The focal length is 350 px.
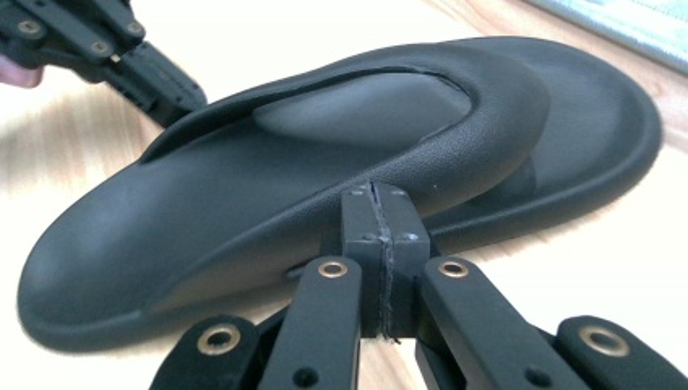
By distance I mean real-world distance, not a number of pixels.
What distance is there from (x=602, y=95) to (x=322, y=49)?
0.16 metres

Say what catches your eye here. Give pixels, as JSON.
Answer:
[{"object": "flip-flop", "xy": [244, 195]}]

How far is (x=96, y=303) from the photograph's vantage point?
0.15 meters

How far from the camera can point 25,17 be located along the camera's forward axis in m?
0.14

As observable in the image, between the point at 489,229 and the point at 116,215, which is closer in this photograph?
the point at 489,229

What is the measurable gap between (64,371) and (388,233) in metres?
0.17

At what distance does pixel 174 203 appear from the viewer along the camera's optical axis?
0.534 feet

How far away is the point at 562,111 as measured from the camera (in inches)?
6.14

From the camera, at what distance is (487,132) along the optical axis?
9.7cm

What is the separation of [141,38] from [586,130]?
206mm

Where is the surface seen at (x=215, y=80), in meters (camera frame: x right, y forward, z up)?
(-0.088, 0.241, 0.078)

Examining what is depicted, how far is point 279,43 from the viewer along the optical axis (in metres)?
0.25

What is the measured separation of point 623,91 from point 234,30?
0.816 feet

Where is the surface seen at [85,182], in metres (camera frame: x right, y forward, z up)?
(-0.160, 0.217, 0.007)

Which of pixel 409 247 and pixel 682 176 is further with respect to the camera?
pixel 682 176

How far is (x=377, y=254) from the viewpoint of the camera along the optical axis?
77 millimetres

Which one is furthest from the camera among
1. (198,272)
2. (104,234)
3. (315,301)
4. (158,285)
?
(104,234)

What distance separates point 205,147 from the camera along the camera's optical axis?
0.564ft
